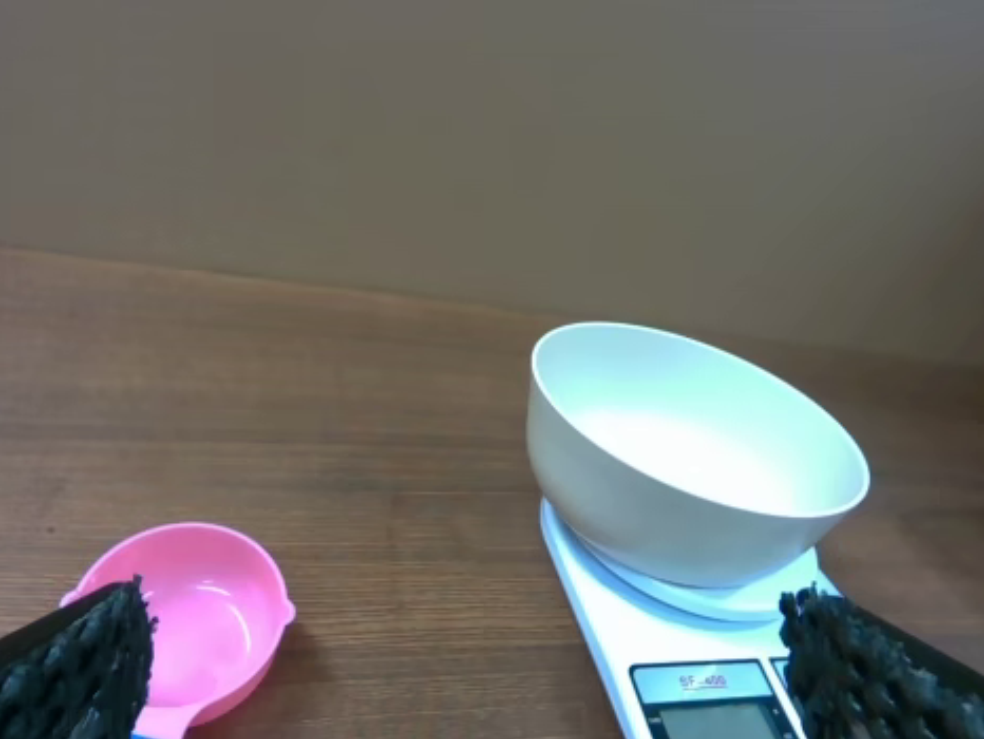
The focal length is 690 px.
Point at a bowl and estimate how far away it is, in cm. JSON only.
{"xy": [697, 465], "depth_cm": 40.2}
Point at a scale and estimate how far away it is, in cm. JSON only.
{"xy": [687, 664], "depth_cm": 29.4}
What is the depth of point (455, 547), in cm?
35.4
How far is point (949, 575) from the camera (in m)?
0.437
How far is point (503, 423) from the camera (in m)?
0.468
